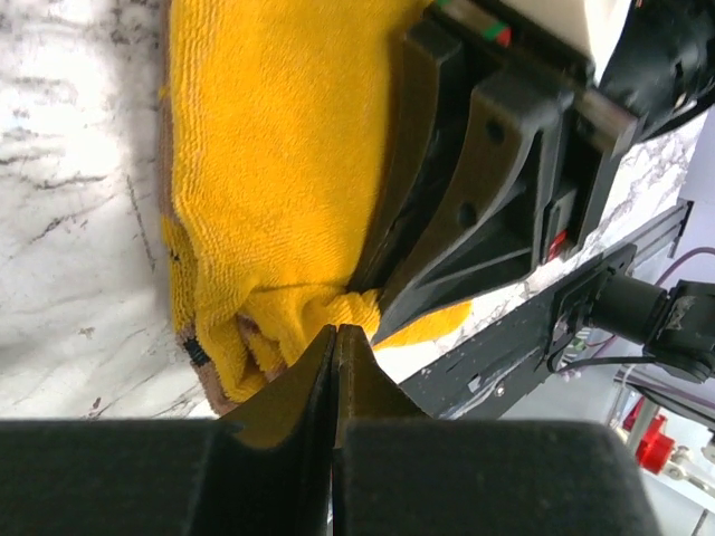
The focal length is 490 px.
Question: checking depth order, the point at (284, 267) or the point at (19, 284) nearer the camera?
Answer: the point at (19, 284)

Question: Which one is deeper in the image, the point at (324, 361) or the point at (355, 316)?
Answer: the point at (355, 316)

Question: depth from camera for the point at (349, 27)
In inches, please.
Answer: 6.2 in

